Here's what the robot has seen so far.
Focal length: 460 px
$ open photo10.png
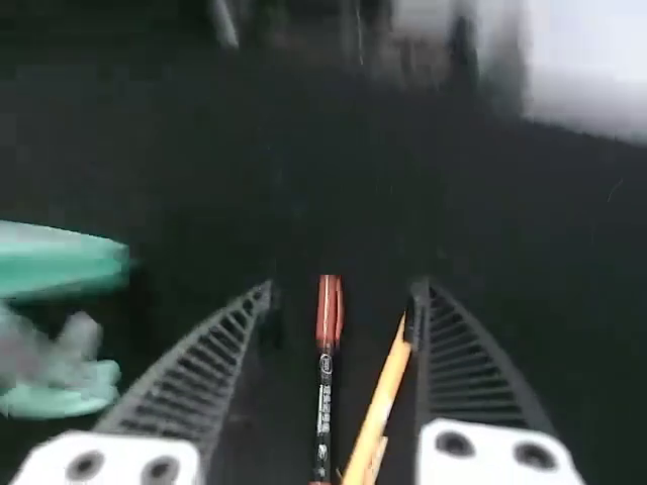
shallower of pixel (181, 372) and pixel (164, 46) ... Pixel (181, 372).
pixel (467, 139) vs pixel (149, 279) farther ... Pixel (467, 139).
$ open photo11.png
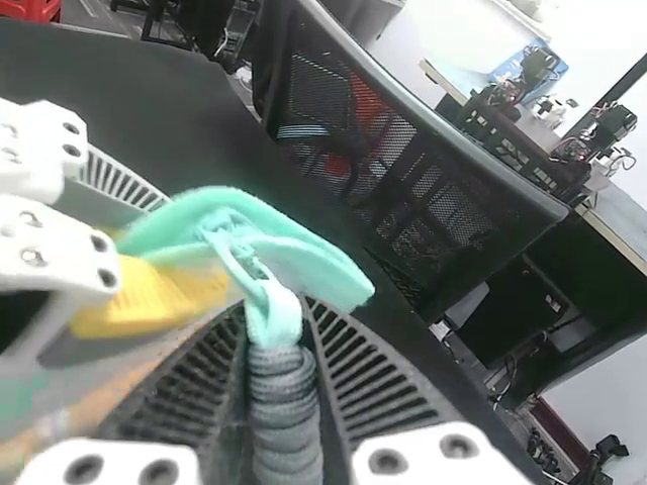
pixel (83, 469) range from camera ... 2.8 inches.
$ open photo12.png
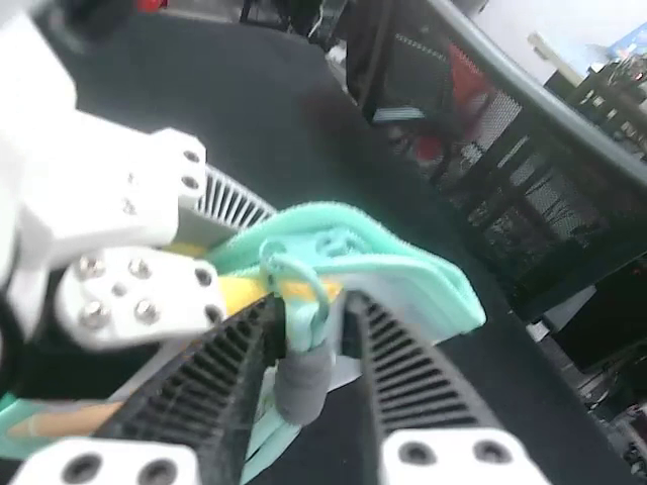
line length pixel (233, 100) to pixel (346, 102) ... 7.1 inches.
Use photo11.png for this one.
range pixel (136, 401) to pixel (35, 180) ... 2.6 inches.
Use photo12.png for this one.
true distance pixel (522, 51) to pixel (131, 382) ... 89.7 inches.
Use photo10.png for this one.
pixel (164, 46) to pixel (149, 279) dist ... 8.1 inches.
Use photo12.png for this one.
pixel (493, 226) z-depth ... 28.4 inches.
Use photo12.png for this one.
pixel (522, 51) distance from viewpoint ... 79.1 inches.
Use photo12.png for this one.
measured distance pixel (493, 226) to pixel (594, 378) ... 53.1 inches.
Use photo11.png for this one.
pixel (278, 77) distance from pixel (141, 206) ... 24.7 inches.
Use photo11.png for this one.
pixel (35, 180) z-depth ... 4.6 inches.
